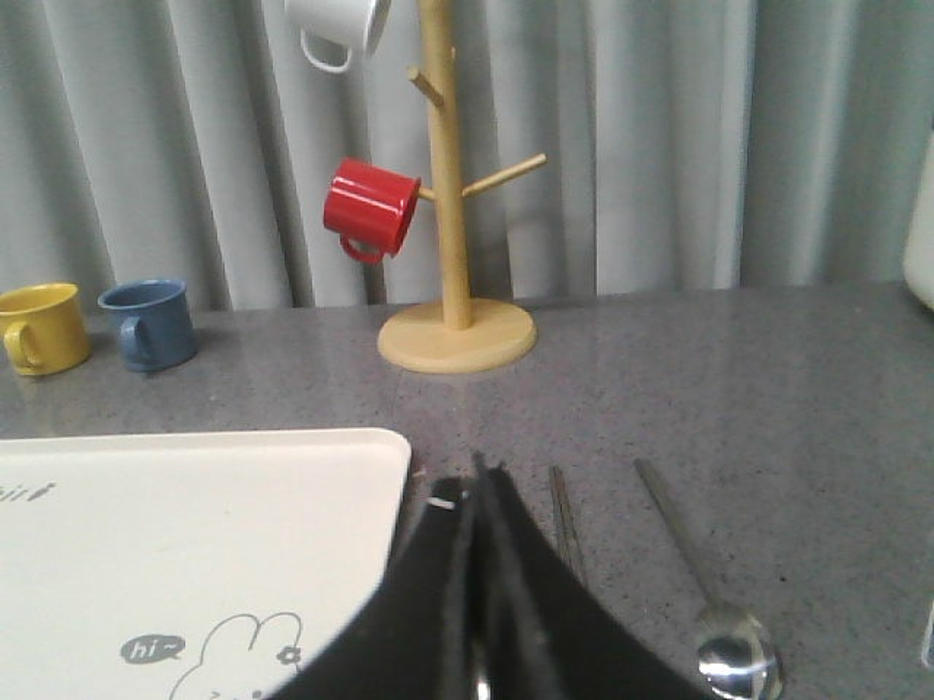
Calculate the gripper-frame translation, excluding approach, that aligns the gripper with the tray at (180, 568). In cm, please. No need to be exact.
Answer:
left 17 centimetres, then down 20 centimetres
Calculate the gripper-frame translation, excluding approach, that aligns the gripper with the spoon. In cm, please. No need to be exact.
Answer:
right 12 centimetres, then down 19 centimetres
